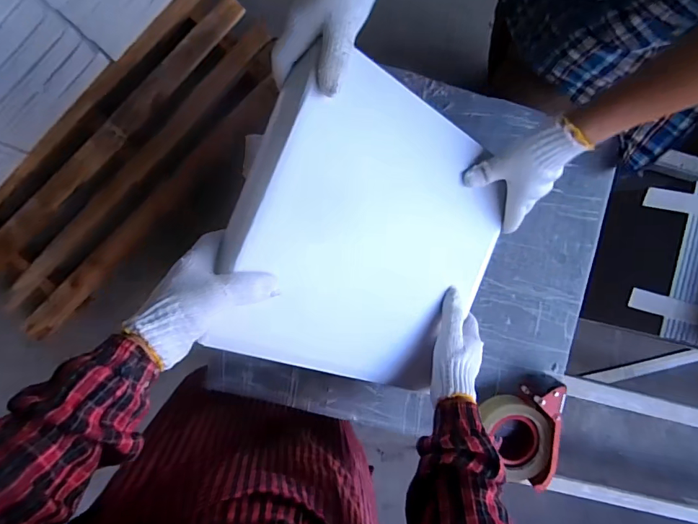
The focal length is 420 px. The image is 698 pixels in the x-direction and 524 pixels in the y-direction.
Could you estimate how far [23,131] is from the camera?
3.476ft

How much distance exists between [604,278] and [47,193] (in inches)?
53.55

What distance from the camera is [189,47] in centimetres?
114.7

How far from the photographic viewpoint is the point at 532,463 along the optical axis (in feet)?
1.835

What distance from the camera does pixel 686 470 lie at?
1.164 meters

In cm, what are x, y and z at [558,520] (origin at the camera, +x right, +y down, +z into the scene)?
(71.5, 87.6, 139.2)

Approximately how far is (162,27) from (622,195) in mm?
1186

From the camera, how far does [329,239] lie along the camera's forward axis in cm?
48.2

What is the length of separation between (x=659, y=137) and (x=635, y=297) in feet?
1.051

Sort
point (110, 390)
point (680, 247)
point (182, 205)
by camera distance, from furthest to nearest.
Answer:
point (182, 205)
point (680, 247)
point (110, 390)

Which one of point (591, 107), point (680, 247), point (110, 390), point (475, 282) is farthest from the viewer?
point (680, 247)

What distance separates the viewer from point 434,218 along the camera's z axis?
1.692 ft

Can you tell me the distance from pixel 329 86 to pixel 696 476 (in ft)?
4.951

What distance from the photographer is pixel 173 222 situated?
3.701 ft

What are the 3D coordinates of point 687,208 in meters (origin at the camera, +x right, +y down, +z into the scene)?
(0.656, -0.102, 0.774)

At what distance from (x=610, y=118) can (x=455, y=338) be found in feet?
0.980

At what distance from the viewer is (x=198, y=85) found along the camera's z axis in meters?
1.135

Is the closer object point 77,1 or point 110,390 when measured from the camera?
point 110,390

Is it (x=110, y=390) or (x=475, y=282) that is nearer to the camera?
(x=110, y=390)

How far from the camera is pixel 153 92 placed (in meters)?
1.117

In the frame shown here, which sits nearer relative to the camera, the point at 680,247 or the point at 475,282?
the point at 475,282

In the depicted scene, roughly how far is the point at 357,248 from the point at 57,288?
0.994 metres

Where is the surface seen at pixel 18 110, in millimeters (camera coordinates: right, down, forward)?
(-739, -342, 1008)
